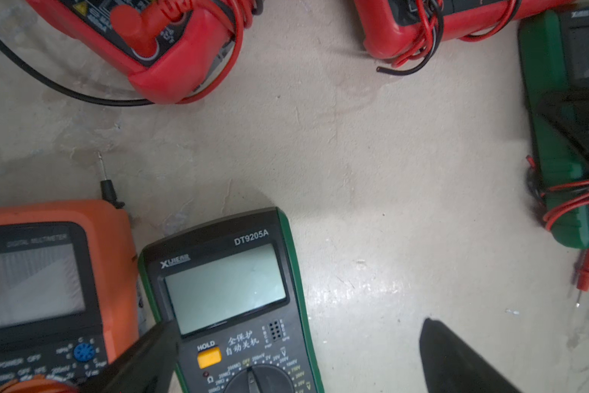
### The orange meter located at (26, 284) should sit in the middle of the final image. Trimming is not allowed, only adding canvas: which side, left or right?
left

### In a photo editor, should I drag the orange meter located at (26, 284) left or right to bring it horizontally closer to the green meter located at (232, 315)?
right

### Asked to hand over the right-hand one of the two as seen in the picture, which would you give, the green meter located at (232, 315) or the red meter located at (378, 26)?
the red meter

